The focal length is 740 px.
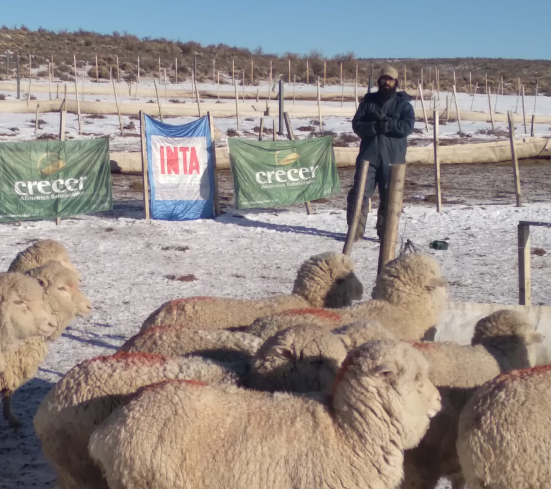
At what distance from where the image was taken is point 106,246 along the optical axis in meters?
11.5

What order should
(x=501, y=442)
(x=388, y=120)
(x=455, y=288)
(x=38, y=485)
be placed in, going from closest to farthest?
1. (x=501, y=442)
2. (x=38, y=485)
3. (x=455, y=288)
4. (x=388, y=120)

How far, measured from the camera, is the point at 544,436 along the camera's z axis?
11.3ft

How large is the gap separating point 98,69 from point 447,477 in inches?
1656

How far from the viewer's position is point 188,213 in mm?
13591

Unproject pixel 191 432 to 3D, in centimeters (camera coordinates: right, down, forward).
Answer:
(-37, 82, 322)

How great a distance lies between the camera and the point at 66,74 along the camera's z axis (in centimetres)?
4235

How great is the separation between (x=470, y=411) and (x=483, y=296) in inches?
214

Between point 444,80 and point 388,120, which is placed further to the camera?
point 444,80

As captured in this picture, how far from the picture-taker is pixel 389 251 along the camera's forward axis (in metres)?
8.33

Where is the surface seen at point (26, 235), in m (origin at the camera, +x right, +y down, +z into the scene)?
(-4.07, -0.14, 12.03)

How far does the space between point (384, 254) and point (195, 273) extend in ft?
9.35

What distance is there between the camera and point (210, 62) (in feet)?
171

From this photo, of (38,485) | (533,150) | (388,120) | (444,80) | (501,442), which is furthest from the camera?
(444,80)

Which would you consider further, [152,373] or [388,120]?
[388,120]

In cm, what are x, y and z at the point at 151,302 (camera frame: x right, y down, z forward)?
(-146, 68, 871)

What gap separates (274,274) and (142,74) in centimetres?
3735

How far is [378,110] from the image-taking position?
36.9 feet

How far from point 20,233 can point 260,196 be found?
14.2ft

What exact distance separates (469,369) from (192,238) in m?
8.28

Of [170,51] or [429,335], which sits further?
[170,51]

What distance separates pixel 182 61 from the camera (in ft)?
166

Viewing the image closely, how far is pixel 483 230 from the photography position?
506 inches
